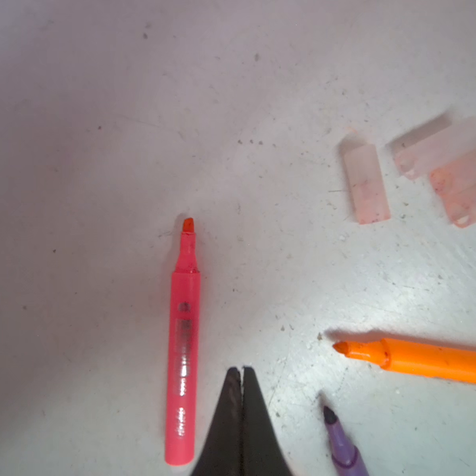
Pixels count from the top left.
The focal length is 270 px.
<question>Where, right or left, would the purple pen @ (x=342, y=445) be in a top-bottom flipped copy of the picture?</question>
<answer>right</answer>
<question>A stop to keep the orange pen @ (x=466, y=367) from being dragged toward the gripper should go on which side of the orange pen @ (x=466, y=367), right or left, in the camera's view?</question>
<answer>left</answer>
<question>After rotating the picture a whole turn, is the orange pen @ (x=466, y=367) on the right or left of the purple pen @ (x=342, y=445)?</question>
<answer>right</answer>
<question>If this image were a map with north pointing up, which of the neon pink pen @ (x=183, y=350) or the purple pen @ (x=342, y=445) would lie further north?</question>
<answer>the neon pink pen</answer>
<question>Measuring distance in pixels from the image's bottom edge, which of the orange pen @ (x=466, y=367) or the purple pen @ (x=342, y=445) is closer?</question>
<answer>the purple pen</answer>
